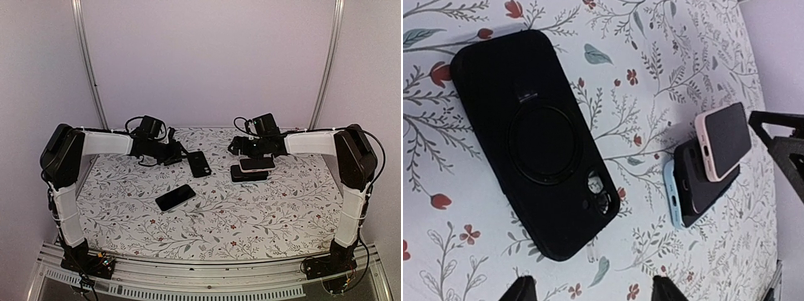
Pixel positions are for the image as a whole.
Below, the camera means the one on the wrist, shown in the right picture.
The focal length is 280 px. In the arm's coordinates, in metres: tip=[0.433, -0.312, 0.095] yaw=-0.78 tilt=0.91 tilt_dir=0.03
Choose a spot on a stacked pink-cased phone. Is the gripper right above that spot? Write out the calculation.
Stacked pink-cased phone: at (721, 142)
Going straight down, the gripper lands at: (496, 248)
Gap right in the picture ≈ 0.235 m
Gap up in the picture ≈ 0.089 m
Picture right, in the arm's axes = (cos(yaw), sin(yaw)) = (cos(-0.78), sin(-0.78)) = (0.711, -0.703)
Picture up, in the arm's axes = (-sin(yaw), cos(yaw)) = (0.703, 0.711)
Move = gap right × picture right + gap up × picture up = 0.235 × (0.711, -0.703) + 0.089 × (0.703, 0.711) = (0.230, -0.102) m
New position = tip + move = (0.433, -0.312) + (0.230, -0.102) = (0.663, -0.414) m
Length of the move = √(0.230² + (-0.102)²) = 0.252 m
Lined up (within 0.02 m)? 0.252 ≥ 0.02, so no
